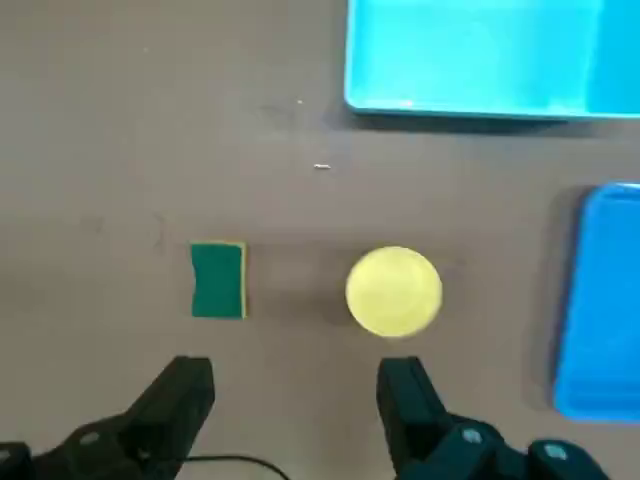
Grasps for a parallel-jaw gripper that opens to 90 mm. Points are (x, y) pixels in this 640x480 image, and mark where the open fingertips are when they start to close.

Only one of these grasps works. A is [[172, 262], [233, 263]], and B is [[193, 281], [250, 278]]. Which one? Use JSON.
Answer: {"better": "B", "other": "finger_hits_object"}

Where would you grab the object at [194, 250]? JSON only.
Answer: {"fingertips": [[190, 277], [253, 278]]}

